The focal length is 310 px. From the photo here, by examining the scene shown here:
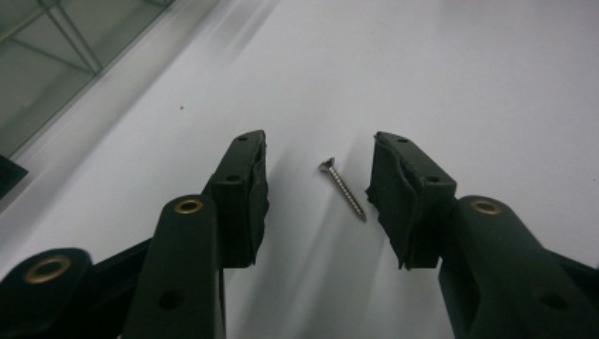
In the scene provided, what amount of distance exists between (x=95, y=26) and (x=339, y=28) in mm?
104

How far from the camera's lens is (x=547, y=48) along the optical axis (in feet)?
0.492

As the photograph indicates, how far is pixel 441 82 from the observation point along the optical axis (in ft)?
0.446

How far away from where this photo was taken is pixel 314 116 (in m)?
0.124

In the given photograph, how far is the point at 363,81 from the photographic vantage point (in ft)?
0.440

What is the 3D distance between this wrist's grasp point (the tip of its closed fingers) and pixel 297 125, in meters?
0.020

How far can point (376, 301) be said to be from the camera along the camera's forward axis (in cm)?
9.3

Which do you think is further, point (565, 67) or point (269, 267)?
point (565, 67)

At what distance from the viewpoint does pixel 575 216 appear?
0.109m

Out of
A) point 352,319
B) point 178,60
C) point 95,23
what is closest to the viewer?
point 352,319

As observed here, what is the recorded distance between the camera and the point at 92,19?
0.113 metres

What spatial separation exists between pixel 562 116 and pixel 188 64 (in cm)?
16.3

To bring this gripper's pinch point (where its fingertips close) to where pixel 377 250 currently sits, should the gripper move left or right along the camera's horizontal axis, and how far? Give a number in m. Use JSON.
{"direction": "right", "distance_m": 0.021}

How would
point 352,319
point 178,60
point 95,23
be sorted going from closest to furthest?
point 352,319
point 95,23
point 178,60

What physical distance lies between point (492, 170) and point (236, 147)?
9.7cm

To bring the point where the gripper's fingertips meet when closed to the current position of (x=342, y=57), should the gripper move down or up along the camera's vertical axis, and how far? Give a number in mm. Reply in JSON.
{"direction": "up", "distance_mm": 47}

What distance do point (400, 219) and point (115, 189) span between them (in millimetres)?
94

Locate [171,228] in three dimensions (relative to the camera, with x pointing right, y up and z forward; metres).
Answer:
(-0.025, -0.012, 0.061)

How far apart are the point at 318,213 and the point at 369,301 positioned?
3.2 cm

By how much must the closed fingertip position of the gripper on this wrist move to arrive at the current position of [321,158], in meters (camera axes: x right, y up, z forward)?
(0.004, -0.001, 0.008)

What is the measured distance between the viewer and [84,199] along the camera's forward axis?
104 mm

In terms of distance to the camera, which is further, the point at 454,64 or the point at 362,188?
the point at 454,64

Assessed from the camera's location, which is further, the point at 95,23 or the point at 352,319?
the point at 95,23

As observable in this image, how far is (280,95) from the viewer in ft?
0.422

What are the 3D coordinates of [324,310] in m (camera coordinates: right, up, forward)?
(0.007, -0.042, 0.092)

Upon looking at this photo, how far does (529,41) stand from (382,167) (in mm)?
126

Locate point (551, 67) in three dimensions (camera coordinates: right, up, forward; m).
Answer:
(0.120, 0.049, 0.144)
